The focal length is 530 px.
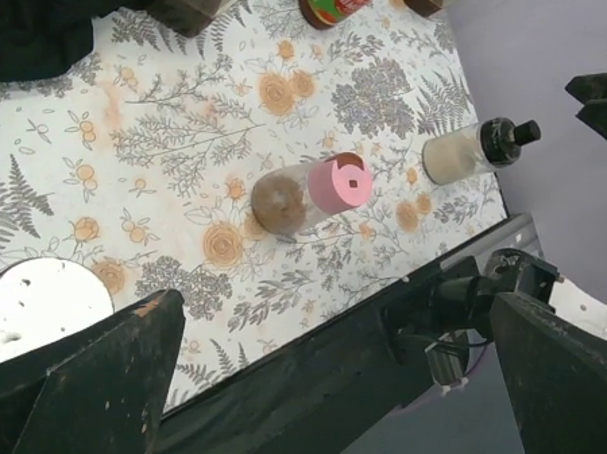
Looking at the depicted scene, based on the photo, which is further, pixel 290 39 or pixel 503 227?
pixel 503 227

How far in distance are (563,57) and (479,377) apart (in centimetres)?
46.2

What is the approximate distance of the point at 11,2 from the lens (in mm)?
375

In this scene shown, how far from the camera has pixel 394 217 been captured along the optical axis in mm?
630

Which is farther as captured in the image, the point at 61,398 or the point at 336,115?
the point at 336,115

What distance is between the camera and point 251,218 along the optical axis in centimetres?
50.2

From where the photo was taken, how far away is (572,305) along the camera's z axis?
0.526 meters

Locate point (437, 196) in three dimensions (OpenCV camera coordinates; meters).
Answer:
(0.178, -0.041, 0.692)

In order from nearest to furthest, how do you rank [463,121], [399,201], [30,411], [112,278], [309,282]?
[30,411]
[112,278]
[309,282]
[399,201]
[463,121]

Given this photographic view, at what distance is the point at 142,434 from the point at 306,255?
41.6 centimetres

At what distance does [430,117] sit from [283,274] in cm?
33.7

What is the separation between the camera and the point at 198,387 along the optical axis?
1.444ft

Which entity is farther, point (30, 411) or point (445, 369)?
point (445, 369)

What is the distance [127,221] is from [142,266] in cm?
3.7

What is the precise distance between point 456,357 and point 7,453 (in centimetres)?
51.5

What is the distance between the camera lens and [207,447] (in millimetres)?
436

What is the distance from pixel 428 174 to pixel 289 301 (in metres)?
0.284

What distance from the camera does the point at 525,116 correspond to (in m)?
0.782

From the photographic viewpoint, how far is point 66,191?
403 mm

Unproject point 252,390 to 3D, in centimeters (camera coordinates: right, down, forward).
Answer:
(-4.5, 14.6, 47.3)

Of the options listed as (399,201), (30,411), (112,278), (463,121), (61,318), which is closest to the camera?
(30,411)

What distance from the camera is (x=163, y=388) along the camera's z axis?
0.137m

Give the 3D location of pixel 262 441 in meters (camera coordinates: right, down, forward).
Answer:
(-0.036, 0.191, 0.468)
